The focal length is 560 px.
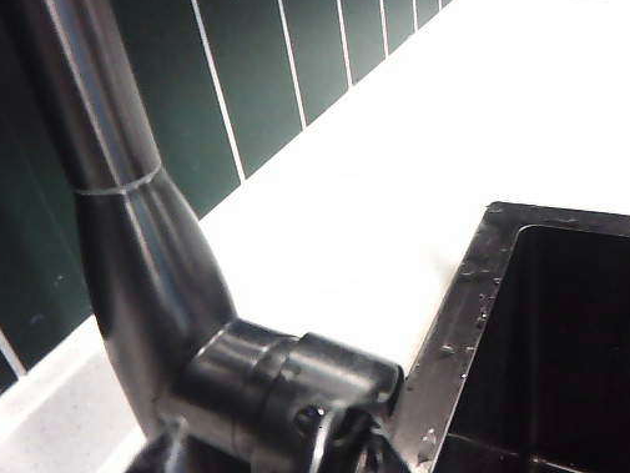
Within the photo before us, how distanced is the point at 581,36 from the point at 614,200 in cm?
34.6

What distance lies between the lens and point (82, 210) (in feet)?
0.510

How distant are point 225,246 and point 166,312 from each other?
0.146 m

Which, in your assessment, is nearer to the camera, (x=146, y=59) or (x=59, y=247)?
(x=59, y=247)

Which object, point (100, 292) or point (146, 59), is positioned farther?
point (146, 59)

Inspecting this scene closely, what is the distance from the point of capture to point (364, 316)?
1.017ft

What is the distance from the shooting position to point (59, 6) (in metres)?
0.130

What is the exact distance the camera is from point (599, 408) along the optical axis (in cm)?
38.7

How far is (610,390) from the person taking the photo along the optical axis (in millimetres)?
375

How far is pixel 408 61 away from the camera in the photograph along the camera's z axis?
0.497 meters

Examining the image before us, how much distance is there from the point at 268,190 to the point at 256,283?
2.25 inches

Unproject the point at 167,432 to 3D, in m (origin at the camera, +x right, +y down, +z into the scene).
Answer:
(-0.023, 0.031, 0.092)

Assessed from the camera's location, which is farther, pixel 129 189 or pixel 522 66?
pixel 522 66

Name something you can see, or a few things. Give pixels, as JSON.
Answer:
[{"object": "thin lever", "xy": [316, 462]}]

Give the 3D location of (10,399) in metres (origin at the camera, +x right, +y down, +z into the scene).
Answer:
(-0.116, 0.062, 0.223)

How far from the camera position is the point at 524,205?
361mm

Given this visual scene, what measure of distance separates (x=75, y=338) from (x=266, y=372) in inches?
4.94

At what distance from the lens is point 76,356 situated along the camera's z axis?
0.244 m
